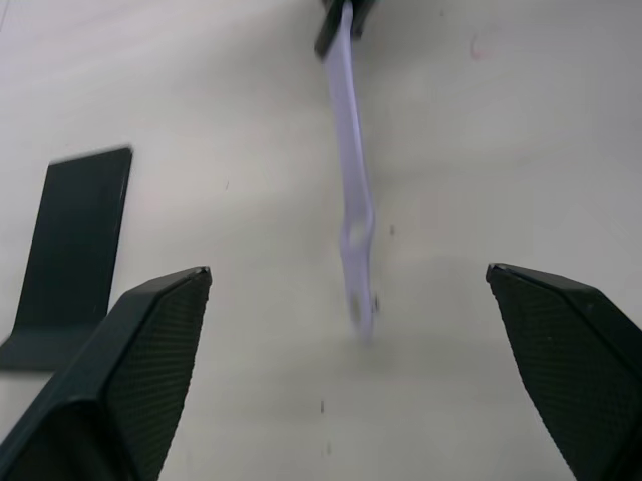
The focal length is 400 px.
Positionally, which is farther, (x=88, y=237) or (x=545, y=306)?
(x=88, y=237)

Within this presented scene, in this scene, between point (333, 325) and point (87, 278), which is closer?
point (333, 325)

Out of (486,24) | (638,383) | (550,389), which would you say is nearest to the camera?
(638,383)

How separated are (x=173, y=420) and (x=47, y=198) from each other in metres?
0.213

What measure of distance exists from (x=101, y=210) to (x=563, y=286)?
21.9cm

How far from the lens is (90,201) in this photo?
0.220m

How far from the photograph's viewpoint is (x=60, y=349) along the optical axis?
0.190m

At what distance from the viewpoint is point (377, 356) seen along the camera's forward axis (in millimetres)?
140

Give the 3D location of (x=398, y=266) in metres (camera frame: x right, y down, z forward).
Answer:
(0.030, 0.009, 0.151)

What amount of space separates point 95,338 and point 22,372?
18.5 cm

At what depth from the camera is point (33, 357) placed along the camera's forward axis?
0.641 feet

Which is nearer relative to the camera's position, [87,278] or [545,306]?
[545,306]

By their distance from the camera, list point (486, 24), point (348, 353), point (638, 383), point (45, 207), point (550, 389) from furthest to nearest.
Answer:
1. point (45, 207)
2. point (486, 24)
3. point (348, 353)
4. point (550, 389)
5. point (638, 383)

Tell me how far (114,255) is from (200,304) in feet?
0.438

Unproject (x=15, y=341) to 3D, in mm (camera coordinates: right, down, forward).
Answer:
(-158, 52, 203)

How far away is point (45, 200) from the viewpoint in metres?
0.232

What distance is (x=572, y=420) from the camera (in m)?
0.072

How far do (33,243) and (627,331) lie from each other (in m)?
0.267

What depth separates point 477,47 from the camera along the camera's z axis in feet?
0.592

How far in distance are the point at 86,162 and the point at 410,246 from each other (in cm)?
19.7

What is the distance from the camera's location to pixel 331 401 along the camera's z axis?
13.8 cm

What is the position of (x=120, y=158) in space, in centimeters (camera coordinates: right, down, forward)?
(-11.4, -4.8, 22.5)

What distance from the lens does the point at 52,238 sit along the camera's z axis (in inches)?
8.59
